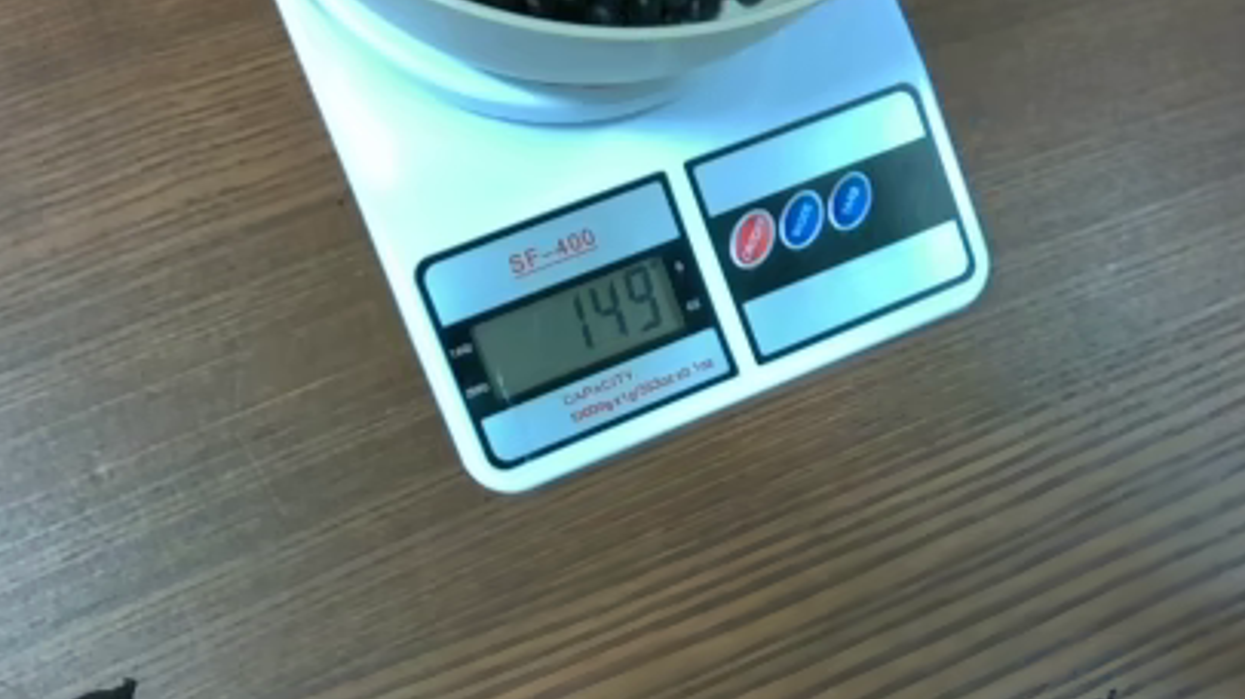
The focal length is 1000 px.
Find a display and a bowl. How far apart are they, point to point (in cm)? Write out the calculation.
Display: pixel (608, 317), depth ≈ 25.2 cm
Bowl: pixel (498, 35), depth ≈ 17.2 cm
Offset across the image ≈ 4.6 cm
Depth offset = 25.2 - 17.2 = 8.0 cm
Total distance = √(offset across the image² + depth offset²) = √(4.6² + 8.0²) = 9.2 cm
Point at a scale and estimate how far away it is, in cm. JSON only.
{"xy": [654, 243], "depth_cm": 25.3}
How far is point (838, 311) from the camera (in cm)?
26.3
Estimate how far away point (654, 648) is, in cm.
26.7
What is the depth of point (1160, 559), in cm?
29.1
